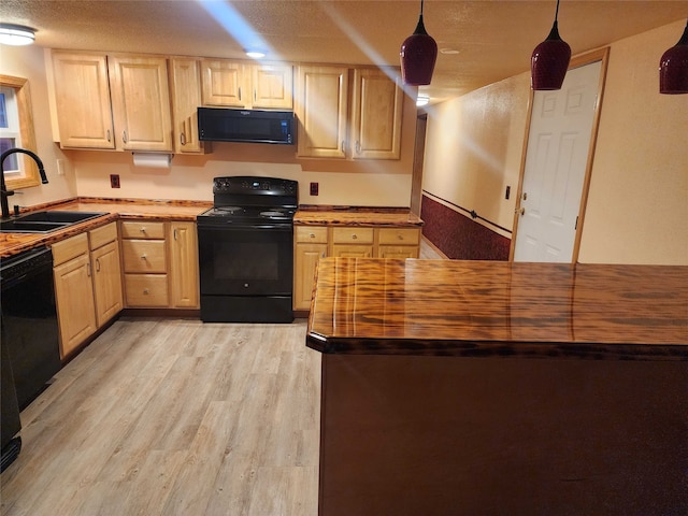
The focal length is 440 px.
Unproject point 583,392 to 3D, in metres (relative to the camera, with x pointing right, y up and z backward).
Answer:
(0.65, -0.37, -1.20)

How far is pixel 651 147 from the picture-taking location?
7.64 ft

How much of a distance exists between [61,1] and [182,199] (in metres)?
1.92

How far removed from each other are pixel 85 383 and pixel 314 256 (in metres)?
1.76

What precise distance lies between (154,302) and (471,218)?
135 inches

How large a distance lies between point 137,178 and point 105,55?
988 mm

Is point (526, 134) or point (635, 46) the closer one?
point (635, 46)

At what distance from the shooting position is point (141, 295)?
357 cm

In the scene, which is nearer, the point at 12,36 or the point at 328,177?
the point at 12,36

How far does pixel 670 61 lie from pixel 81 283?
10.6ft

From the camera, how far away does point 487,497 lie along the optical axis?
4.20 feet

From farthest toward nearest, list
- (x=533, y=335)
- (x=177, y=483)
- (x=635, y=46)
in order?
(x=635, y=46), (x=177, y=483), (x=533, y=335)

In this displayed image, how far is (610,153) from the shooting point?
2668 mm

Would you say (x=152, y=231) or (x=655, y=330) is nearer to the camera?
(x=655, y=330)

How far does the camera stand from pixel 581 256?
295cm

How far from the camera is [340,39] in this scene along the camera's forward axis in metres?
2.71

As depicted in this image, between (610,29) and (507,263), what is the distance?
5.03ft

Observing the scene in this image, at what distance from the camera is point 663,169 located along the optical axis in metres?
2.25

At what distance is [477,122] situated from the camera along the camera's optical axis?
4.96 metres

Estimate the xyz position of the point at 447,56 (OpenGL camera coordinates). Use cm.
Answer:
(74, 144, -316)

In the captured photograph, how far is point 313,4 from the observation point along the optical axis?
2.06 m

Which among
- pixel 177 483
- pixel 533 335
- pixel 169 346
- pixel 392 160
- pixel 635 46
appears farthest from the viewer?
pixel 392 160

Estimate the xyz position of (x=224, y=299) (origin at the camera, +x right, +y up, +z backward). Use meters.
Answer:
(-0.97, -0.33, -3.57)
